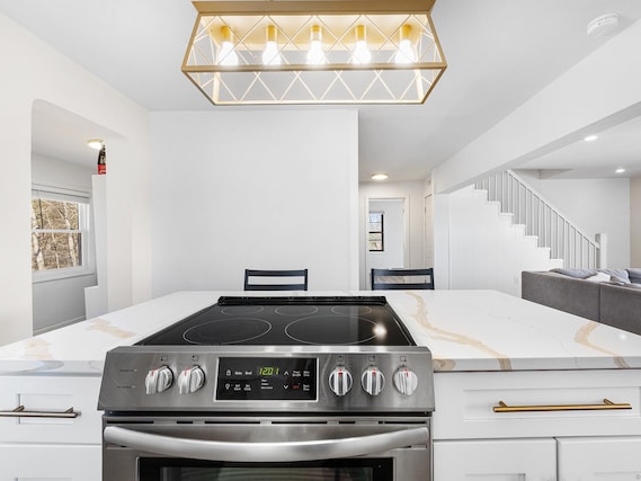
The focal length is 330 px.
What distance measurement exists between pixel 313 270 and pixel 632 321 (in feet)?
7.79

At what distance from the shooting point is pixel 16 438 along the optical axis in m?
0.81

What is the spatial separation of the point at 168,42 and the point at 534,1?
1878 mm

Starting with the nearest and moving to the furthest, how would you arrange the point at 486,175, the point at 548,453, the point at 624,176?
the point at 548,453, the point at 486,175, the point at 624,176

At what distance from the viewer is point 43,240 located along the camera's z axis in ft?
14.8

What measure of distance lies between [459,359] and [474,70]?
6.77ft

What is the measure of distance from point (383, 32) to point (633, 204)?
7315 millimetres

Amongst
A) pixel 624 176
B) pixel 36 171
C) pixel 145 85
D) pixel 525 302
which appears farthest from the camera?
pixel 624 176

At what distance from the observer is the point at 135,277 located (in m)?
2.80

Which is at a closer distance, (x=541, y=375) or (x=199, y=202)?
(x=541, y=375)

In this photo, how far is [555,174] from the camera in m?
5.71

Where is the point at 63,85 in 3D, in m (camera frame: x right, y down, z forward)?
(-1.56, -0.95, 2.08)

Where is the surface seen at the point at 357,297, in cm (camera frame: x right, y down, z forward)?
(16, 25, 142)

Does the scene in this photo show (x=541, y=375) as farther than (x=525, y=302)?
No

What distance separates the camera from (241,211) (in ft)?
9.52

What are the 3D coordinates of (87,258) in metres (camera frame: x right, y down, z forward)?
(-3.49, 0.27, 5.12)

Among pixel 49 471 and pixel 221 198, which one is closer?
pixel 49 471

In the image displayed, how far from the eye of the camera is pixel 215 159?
2.90 m

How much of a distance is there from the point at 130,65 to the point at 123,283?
166 cm

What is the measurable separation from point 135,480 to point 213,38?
144cm

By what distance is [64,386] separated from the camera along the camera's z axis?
804 millimetres

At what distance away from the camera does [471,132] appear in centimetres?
339

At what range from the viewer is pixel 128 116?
268 centimetres
